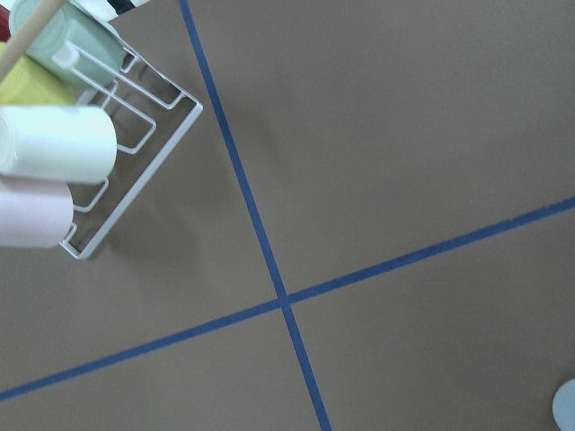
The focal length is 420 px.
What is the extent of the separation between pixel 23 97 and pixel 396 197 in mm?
351

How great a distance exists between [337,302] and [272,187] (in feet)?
0.454

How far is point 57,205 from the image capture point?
37.9cm

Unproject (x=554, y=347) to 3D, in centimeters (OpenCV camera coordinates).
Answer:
(24.3, 11.8, 37.9)

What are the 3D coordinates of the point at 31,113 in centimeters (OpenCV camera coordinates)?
(-21.2, -8.6, 34.4)

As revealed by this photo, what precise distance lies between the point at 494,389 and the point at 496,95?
0.282 m

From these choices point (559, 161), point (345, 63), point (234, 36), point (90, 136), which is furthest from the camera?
point (234, 36)

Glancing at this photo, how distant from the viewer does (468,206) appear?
407 mm

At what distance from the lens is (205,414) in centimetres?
43.9

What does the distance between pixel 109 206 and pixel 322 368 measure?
0.300 metres

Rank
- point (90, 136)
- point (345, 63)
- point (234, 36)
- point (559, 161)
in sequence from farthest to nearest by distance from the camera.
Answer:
point (234, 36)
point (345, 63)
point (559, 161)
point (90, 136)

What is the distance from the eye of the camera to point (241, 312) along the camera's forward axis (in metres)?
0.442

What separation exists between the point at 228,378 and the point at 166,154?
0.255 meters

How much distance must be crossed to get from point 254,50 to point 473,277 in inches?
13.14

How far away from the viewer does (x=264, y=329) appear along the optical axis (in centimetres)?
43.5

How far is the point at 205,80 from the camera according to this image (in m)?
0.479

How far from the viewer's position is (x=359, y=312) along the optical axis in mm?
417

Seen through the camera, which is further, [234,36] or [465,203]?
[234,36]

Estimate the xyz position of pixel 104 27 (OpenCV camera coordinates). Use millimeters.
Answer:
(-169, -176, 384)

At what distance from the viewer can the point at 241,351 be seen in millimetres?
438

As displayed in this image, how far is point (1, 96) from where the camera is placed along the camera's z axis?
0.350 metres

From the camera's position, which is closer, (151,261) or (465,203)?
(465,203)

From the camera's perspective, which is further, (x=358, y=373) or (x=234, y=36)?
(x=234, y=36)
